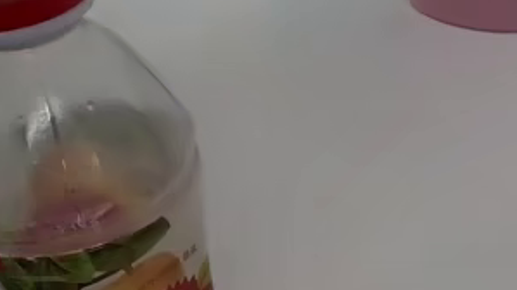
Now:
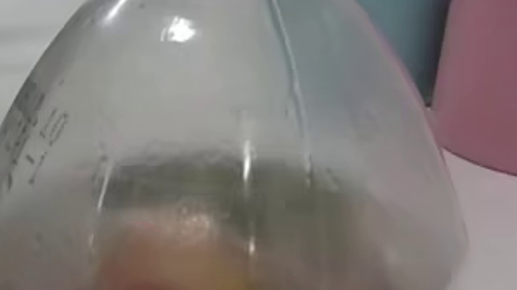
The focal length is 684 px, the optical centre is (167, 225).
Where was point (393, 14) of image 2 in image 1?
out of view
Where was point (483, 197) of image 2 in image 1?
[443, 55]
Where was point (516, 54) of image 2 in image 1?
out of view
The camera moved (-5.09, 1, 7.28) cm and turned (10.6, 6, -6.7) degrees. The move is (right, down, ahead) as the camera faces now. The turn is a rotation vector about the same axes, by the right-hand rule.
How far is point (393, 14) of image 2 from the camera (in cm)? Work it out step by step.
Same point in image 1: out of view, so can't triangulate
Depth: about 52.5 cm
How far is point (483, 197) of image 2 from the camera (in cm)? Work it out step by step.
Same point in image 1: (443, 55)
Lens distortion: small
With the camera's turn undone = (443, 55) rotated by (-10.6, -6, 6.7) degrees = (367, 215)
Parallax in x = 367 - 483 = -116 px
Pixels from centre = 367 - 167 = 200 px
Depth = (focal length * move right - pixels from centre * move ahead) / parallax = (684 * (-5.09) - 200 * 7.28) / (-116) = (-3481.56 - 1456) / (-116) = -4937.56 / (-116) = 42.6 cm
